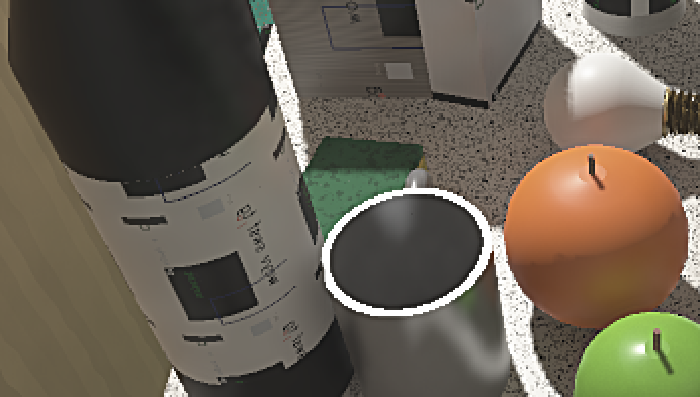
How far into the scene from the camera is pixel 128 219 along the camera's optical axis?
335 mm

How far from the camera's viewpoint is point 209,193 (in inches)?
12.96

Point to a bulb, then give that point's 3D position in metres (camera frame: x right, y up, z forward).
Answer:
[620, 106], at (0.132, 0.045, 0.457)

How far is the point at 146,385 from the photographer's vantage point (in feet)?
3.653

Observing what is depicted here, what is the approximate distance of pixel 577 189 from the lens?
38.5 cm

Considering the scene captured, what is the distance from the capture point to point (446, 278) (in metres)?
0.430

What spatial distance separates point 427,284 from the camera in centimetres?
43.5

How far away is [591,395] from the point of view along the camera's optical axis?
0.348m
